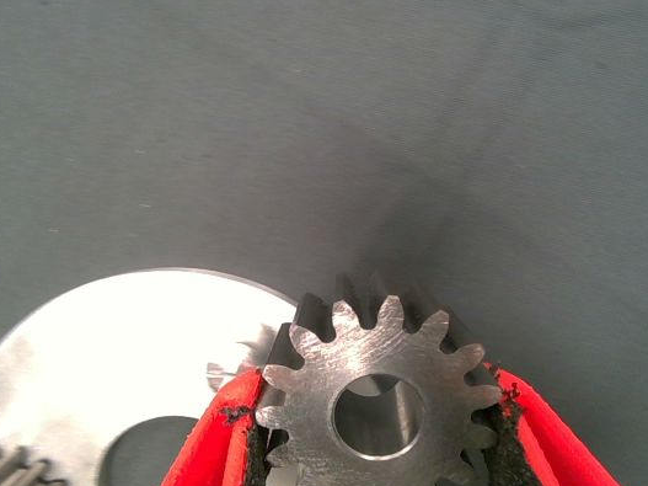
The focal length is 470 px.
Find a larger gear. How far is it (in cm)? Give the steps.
Location: (379, 437)
Edges: (271, 385), (472, 421)
Size in pixels = √((472 - 271)² + (421 - 385)²) = 204 px
Actual size ≈ 3.4 cm
Distance from the camera = focal length × actual size / size in pixels = 470 × 3.4 / 204 = 7.8 cm
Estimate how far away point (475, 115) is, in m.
0.134
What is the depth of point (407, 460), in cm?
7.8
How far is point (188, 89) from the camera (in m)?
0.131
